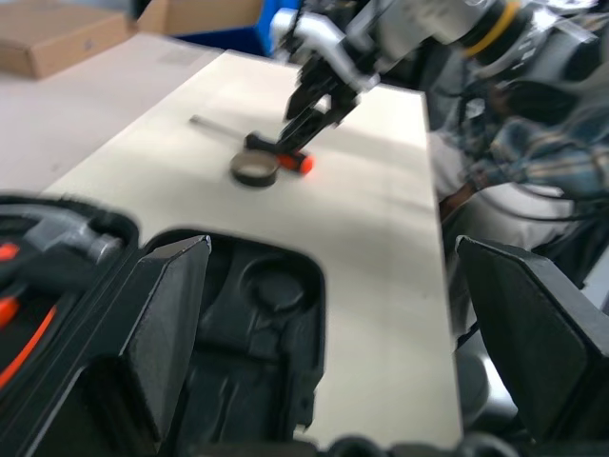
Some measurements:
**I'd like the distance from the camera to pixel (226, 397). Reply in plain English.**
It's about 194 mm away.

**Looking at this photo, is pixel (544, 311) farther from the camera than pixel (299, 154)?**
no

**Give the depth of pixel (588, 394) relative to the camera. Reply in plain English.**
Depth: 61 mm.

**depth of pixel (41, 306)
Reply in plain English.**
The camera is 209 mm from pixel (41, 306).

